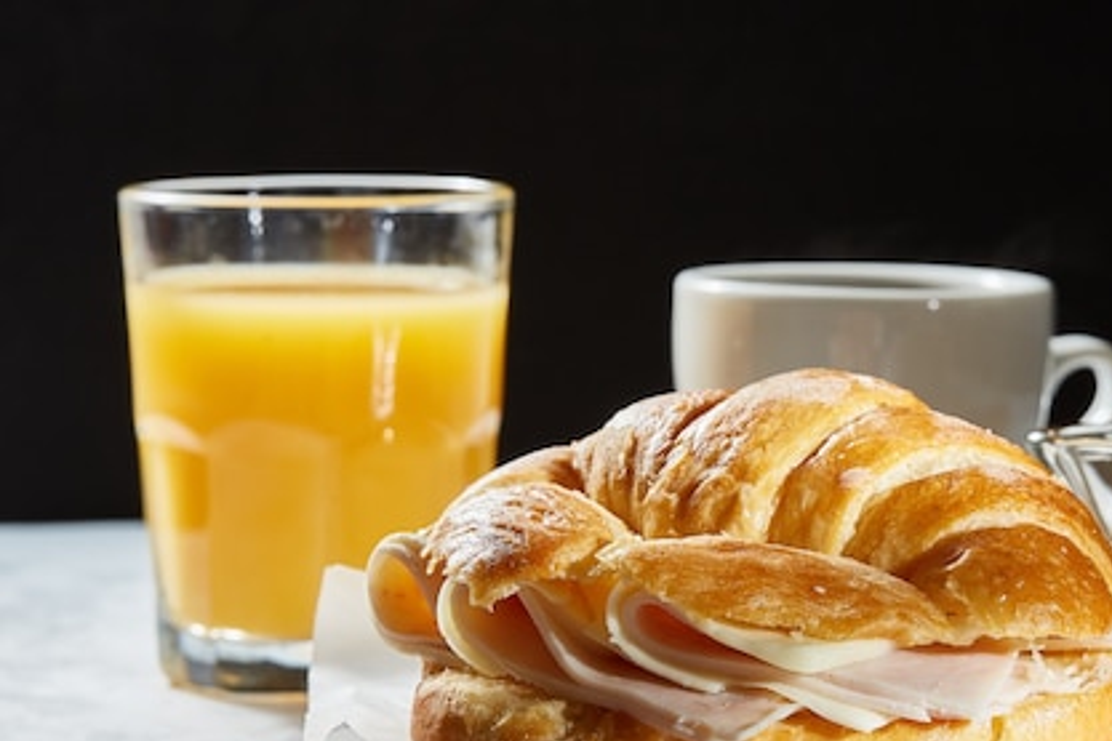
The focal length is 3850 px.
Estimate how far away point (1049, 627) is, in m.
0.72
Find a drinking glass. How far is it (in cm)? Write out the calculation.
Position in the image: (300, 393)
Endpoints: (198, 686), (380, 174)
Size in pixels = √((380 - 198)² + (686 - 174)²) = 543 px
Physical size ≈ 12.2 cm
Depth = focal length · physical size / size in pixels = 3850 · 12.2 / 543 = 86.5 cm
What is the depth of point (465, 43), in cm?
113.4
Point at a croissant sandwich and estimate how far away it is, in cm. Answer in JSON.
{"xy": [761, 603], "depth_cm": 69.6}
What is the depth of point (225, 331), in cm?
85.0
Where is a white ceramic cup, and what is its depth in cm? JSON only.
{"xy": [897, 337], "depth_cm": 87.4}
